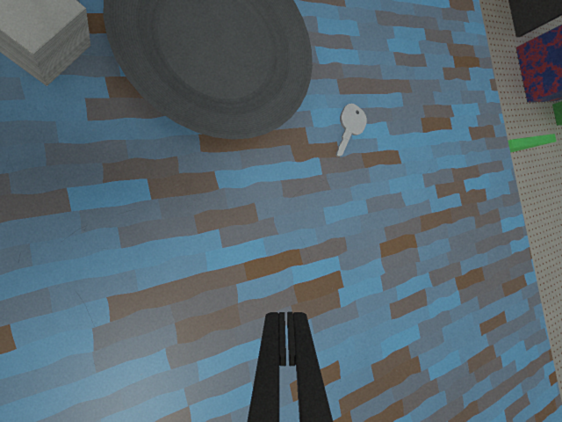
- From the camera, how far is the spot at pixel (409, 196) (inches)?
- Roughly 13.1 inches.
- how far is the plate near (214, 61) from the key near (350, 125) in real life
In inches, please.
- Roughly 5.1 inches.
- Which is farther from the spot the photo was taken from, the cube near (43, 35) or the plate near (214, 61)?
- The plate.
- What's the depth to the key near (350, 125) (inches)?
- Roughly 12.0 inches.
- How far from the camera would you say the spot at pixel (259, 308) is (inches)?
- Roughly 10.0 inches.
